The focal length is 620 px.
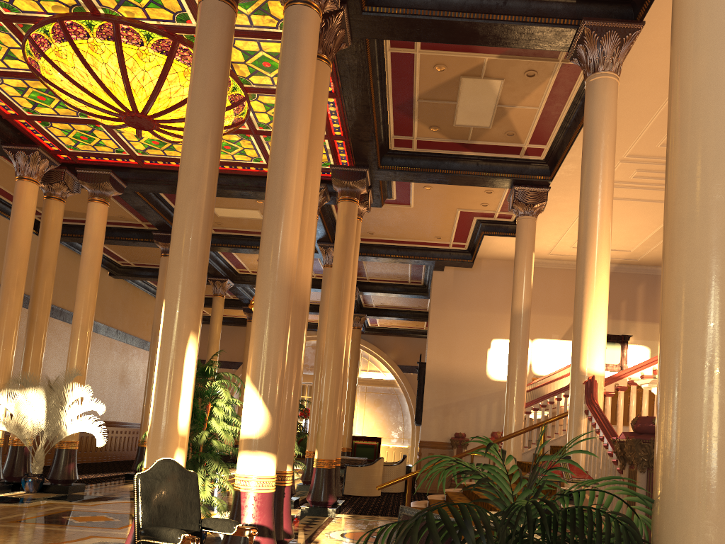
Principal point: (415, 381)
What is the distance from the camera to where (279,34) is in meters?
7.56

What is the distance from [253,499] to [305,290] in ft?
7.52

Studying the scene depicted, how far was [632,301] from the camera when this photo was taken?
16308 millimetres

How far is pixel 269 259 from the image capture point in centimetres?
558

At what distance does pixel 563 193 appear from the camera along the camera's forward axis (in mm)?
12082

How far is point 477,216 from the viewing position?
1326 centimetres

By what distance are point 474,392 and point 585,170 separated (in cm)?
996

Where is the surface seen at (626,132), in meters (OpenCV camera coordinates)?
(3.31, -3.90, 9.62)

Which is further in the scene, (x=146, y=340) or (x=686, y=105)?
(x=146, y=340)

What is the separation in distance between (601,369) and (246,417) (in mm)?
3566

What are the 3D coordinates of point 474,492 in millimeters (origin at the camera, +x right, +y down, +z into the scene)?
(935, 1587, 8810)

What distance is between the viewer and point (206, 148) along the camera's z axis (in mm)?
5699

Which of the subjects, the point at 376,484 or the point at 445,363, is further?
the point at 445,363

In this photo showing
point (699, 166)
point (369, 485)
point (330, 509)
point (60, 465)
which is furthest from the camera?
point (369, 485)

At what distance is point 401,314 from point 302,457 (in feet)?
22.3

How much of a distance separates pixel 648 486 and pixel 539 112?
6.48 meters

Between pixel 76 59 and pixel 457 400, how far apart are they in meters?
11.1

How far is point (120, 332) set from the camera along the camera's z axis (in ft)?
67.4

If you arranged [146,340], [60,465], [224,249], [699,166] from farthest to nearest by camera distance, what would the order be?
1. [146,340]
2. [224,249]
3. [60,465]
4. [699,166]

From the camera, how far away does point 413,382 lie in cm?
2753

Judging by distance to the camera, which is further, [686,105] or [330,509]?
[330,509]

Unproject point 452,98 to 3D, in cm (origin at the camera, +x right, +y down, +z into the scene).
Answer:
(53, -405, 879)

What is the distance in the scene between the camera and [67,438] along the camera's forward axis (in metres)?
11.0
